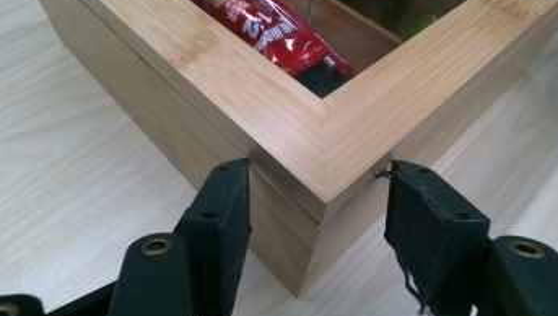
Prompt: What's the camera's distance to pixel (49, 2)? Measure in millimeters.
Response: 200

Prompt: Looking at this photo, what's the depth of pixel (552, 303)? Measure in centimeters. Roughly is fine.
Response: 5

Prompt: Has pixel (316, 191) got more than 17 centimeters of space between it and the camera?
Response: Nope.

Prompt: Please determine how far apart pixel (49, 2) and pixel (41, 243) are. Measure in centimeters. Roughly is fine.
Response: 13

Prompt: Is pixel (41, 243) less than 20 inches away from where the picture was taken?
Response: Yep.

